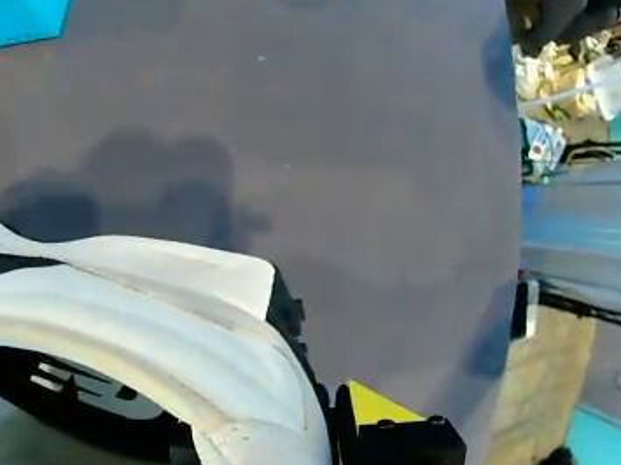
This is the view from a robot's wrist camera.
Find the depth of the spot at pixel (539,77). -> Approx. 1.509 metres
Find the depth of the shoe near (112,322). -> Approx. 0.072 metres
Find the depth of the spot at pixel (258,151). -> Approx. 0.389 metres
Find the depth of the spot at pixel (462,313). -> Approx. 0.481 metres
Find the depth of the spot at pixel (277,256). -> Approx. 0.401 metres
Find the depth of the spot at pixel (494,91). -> Approx. 0.483 metres
